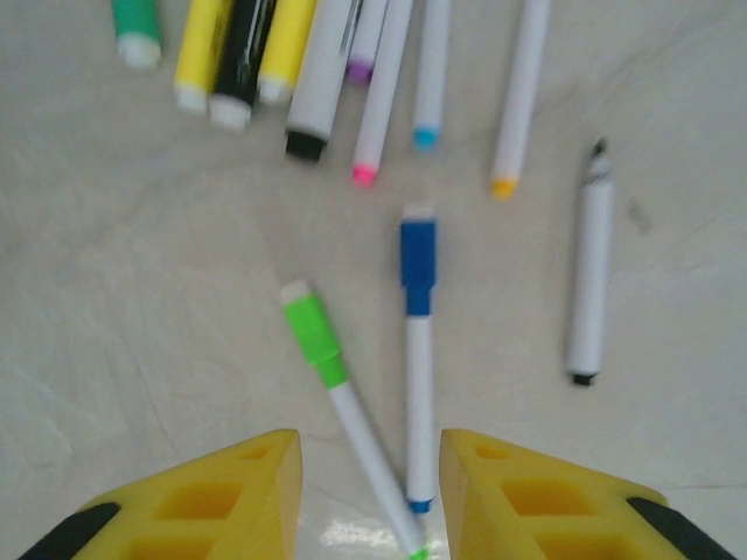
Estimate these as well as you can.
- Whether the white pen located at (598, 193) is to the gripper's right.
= yes
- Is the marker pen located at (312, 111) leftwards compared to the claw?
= yes
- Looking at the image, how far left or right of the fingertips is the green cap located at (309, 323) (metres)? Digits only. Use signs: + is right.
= -0.021
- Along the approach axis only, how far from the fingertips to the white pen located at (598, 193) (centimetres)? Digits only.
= 9.7
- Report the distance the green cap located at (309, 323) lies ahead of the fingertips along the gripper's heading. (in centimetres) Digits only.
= 7.6
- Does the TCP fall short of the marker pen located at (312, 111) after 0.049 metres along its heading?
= yes
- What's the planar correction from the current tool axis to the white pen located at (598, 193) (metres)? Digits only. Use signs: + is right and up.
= (0.085, 0.028)
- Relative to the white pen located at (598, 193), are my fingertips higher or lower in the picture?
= lower
